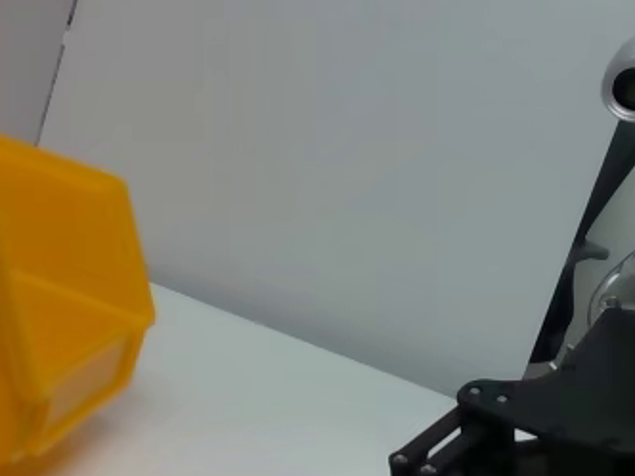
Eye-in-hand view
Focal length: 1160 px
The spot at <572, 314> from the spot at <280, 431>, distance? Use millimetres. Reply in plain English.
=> It comes to 2024mm.
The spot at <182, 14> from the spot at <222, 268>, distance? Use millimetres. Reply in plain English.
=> It comes to 193mm.
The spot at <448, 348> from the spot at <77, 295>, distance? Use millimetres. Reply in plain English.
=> It comes to 381mm.
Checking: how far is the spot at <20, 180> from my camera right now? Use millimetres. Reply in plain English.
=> Roughly 562mm.
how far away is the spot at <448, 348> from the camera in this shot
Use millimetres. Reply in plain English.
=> 876mm.
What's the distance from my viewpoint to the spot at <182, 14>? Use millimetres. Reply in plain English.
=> Looks like 856mm.
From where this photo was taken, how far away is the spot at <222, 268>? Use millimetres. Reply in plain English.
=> It's 887mm away.
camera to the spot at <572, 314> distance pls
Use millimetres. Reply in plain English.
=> It's roughly 2592mm from the lens.
